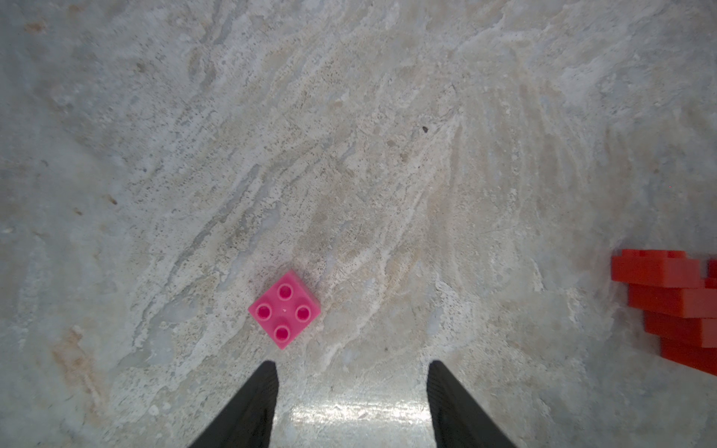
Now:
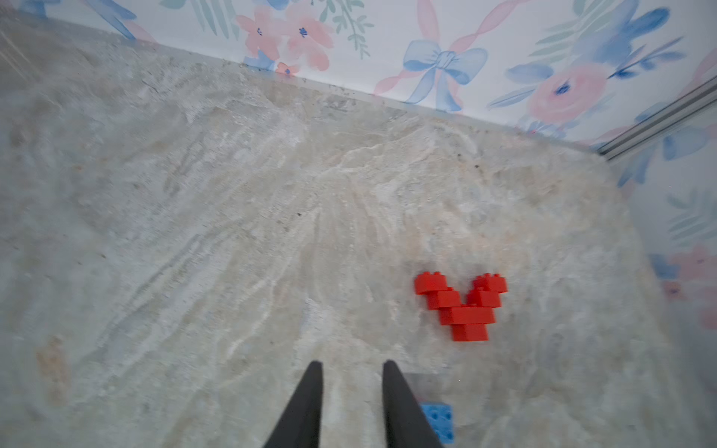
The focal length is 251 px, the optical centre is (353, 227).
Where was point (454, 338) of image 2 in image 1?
[662, 353]
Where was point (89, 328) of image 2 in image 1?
[117, 318]
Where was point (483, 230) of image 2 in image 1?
out of view
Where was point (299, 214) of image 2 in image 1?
[425, 128]
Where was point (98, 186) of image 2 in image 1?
[75, 66]
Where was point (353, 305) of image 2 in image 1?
[511, 295]
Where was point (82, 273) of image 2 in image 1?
[87, 230]
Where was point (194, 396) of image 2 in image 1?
[281, 420]
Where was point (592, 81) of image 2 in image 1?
out of view
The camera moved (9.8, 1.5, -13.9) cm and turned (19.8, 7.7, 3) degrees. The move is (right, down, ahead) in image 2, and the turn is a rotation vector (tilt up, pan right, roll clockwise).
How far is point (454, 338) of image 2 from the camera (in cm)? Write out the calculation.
In image 1: (662, 353)
Lens distortion: small, but non-square pixels can throw off triangulation
Depth by eye: about 33.0 cm
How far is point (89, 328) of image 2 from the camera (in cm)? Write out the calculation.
In image 1: (117, 318)
Lens distortion: small
With the camera's turn undone = (117, 318) rotated by (-19.8, -7.7, -3) degrees = (-26, 489)
Parallax in y = 489 - 328 = 161 px
Pixels from centre = 489 - 227 = 262 px
Depth = (focal length * move down - pixels from centre * move ahead) / parallax = (251 * 1.5 - 262 * (-13.9)) / 161 = (376.5 - (-3641.8)) / 161 = 4018.3 / 161 = 25.0 cm
